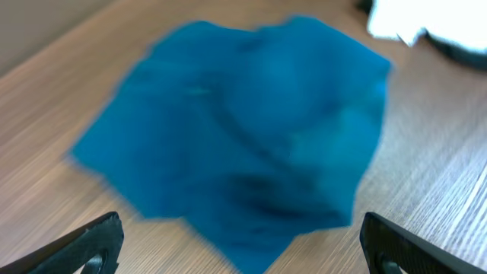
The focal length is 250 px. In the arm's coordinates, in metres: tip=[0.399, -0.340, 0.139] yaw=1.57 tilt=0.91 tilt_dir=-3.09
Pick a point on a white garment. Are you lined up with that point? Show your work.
White garment: pixel (452, 19)
Going straight down, the gripper lands at: (252, 243)
Gap right in the image ≈ 0.244 m
Gap up in the image ≈ 0.246 m
Image right, in the arm's axes = (cos(yaw), sin(yaw)) = (cos(1.57), sin(1.57)) = (0.001, 1.000)
Image up, in the arm's axes = (-sin(yaw), cos(yaw)) = (-1.000, 0.001)
Move = gap right × image right + gap up × image up = 0.244 × (0.001, 1.000) + 0.246 × (-1.000, 0.001) = (-0.246, 0.244) m
Goal = tip + move = (0.399, -0.340) + (-0.246, 0.244) = (0.153, -0.096) m
Length of the move = √((-0.246)² + 0.244²) = 0.346 m
Lined up (within 0.02 m)? 0.346 ≥ 0.02, so no
